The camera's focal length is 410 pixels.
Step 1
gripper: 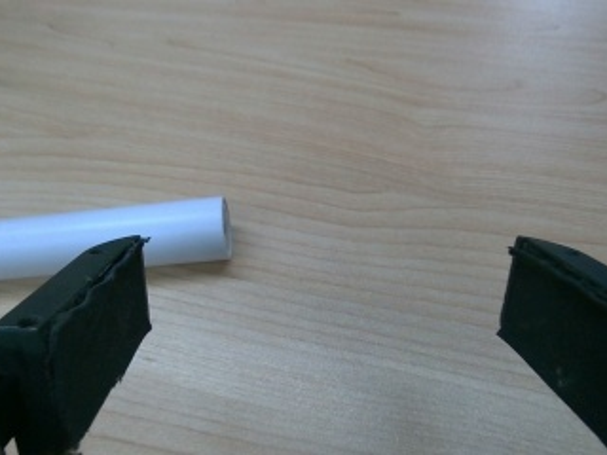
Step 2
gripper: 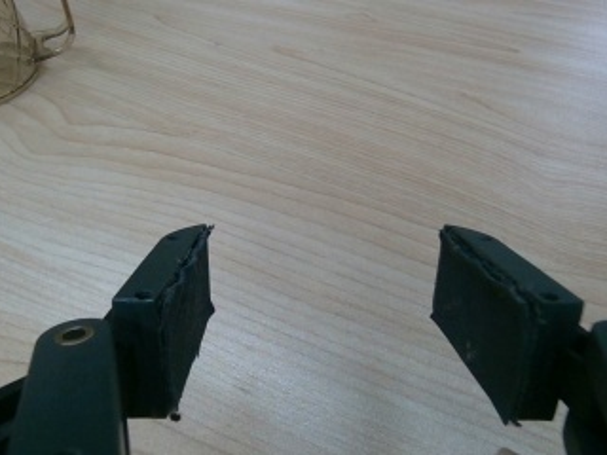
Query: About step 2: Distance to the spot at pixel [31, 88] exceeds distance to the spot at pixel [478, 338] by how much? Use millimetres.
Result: 148
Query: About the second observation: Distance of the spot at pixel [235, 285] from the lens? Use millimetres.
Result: 164
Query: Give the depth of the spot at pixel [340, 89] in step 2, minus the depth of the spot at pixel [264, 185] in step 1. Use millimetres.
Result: 41
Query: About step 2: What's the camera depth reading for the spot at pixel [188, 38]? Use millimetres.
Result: 263
